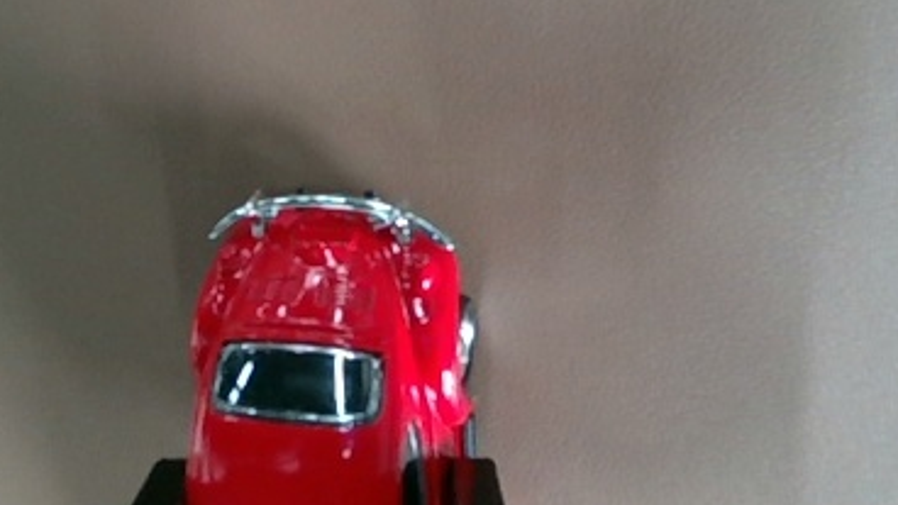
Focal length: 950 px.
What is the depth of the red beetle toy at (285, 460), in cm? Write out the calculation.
Physical size ≈ 3.7 cm
Edge pixels: (187, 457), (443, 465)
Size in pixels = √((443 − 187)² + (465 − 457)²) = 256 px
Depth = focal length × physical size ÷ size in pixels = 950 × 3.7 ÷ 256 = 13.7 cm
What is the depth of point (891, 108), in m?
0.135
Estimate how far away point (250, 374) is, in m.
0.131
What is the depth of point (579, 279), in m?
0.153
